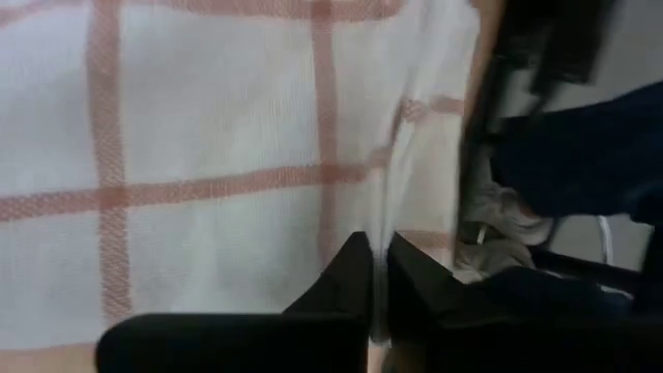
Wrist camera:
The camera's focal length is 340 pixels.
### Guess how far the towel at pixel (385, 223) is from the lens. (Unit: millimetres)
128

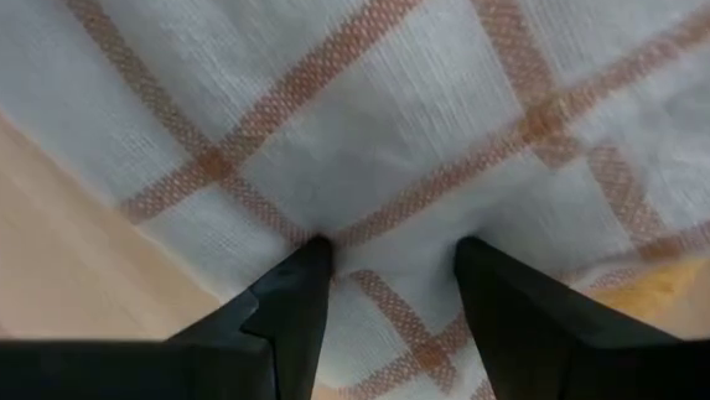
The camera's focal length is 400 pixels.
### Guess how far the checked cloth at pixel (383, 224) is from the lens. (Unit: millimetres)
104

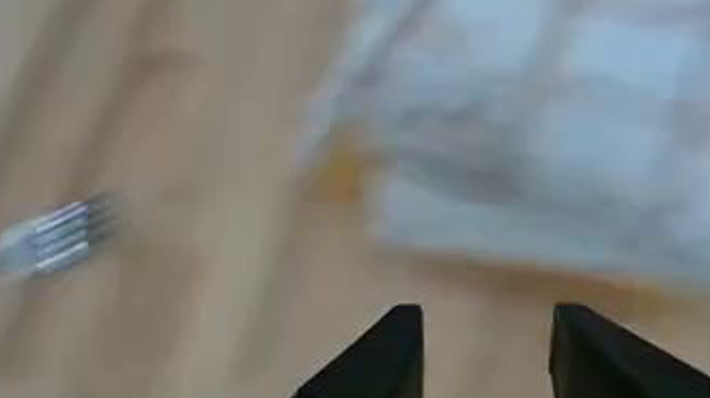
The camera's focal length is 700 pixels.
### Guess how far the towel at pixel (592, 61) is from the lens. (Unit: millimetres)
290

